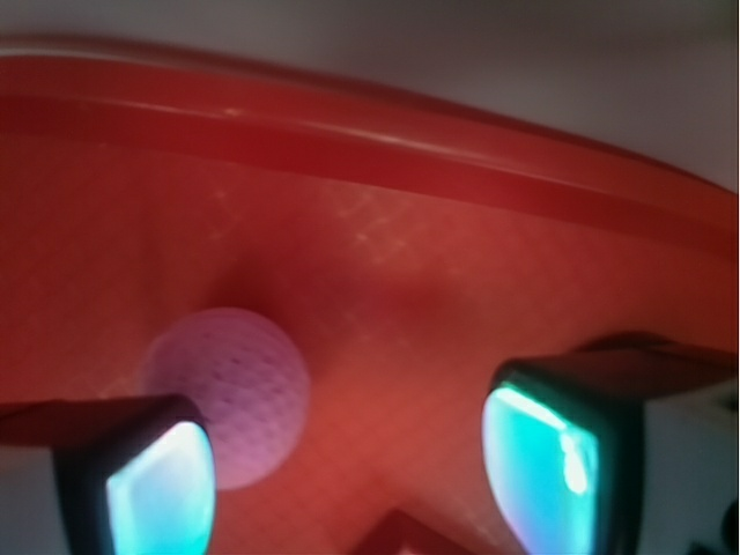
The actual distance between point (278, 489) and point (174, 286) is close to 0.07 meters.
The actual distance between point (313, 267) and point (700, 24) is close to 0.16 meters.
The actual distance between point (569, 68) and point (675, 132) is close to 0.04 meters.
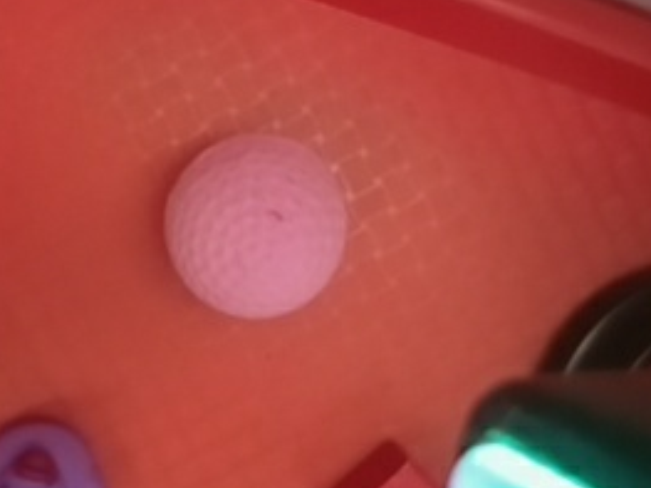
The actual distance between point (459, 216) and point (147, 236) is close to 0.08 meters.
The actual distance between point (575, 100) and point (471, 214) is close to 0.04 meters.
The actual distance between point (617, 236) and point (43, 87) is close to 0.16 meters.
